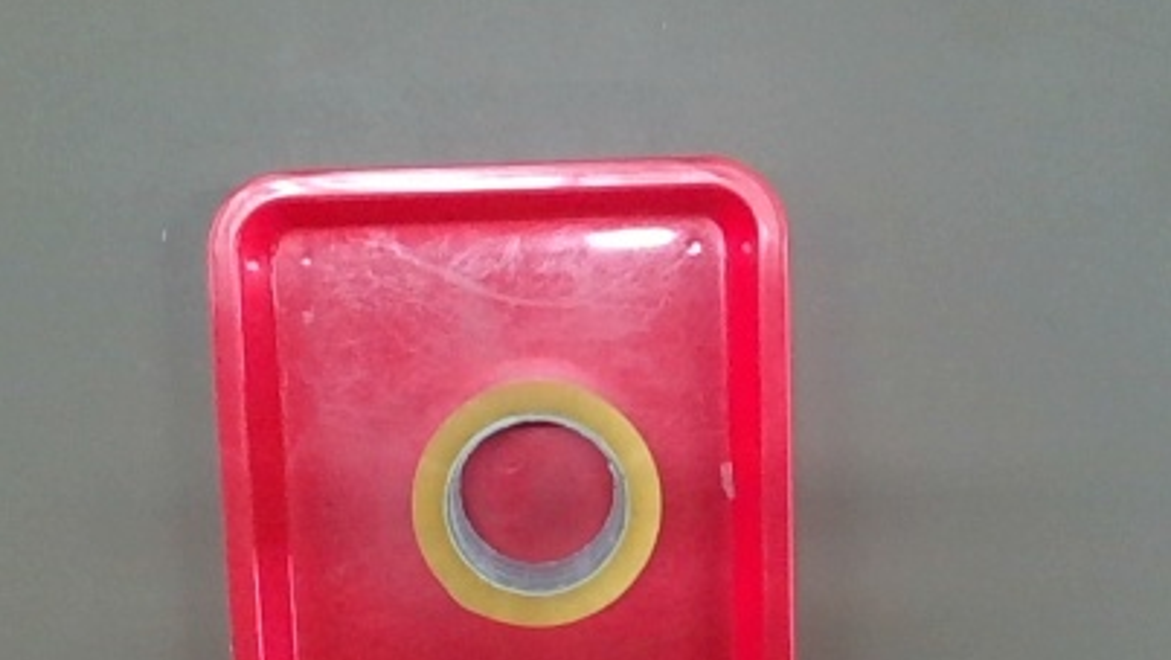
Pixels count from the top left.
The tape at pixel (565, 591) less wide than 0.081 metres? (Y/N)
N

